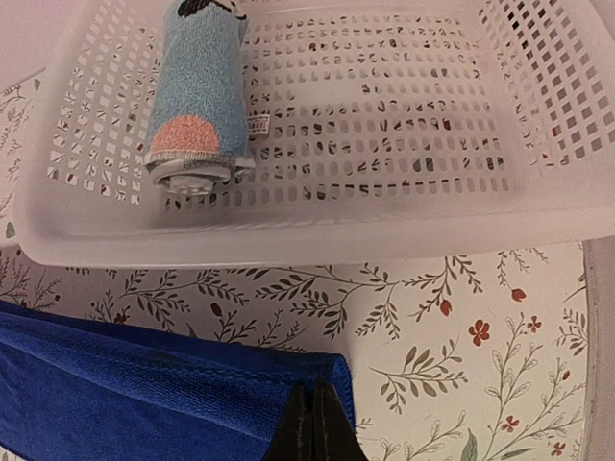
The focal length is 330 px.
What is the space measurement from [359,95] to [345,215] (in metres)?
0.094

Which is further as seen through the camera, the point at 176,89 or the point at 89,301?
the point at 89,301

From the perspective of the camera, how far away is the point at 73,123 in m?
0.161

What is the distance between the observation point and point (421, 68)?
0.231 meters

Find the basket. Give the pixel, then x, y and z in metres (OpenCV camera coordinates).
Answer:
[404,115], at (0.070, -0.083, 0.225)

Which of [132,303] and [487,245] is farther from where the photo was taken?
[132,303]

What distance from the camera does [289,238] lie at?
0.366 feet

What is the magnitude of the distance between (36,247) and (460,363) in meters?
0.260

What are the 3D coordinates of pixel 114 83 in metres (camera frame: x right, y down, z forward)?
(-0.141, -0.106, 0.194)

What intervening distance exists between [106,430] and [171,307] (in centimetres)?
15.1

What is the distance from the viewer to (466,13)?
0.235 m

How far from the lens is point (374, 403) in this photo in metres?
0.193

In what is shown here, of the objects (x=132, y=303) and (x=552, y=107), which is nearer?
(x=552, y=107)

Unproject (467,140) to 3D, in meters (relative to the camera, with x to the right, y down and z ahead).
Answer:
(0.117, -0.064, 0.216)

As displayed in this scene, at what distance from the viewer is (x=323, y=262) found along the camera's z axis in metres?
0.111

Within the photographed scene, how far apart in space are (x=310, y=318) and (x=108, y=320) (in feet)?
0.535

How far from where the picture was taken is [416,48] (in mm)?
234

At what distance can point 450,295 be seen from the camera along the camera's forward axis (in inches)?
7.92
